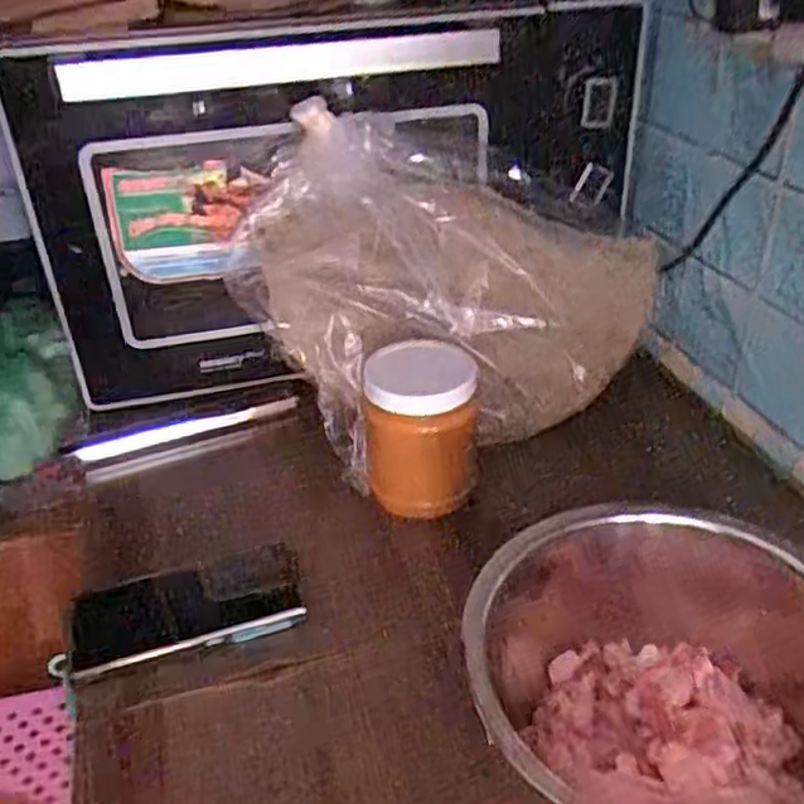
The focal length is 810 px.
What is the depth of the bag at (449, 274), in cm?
73.1
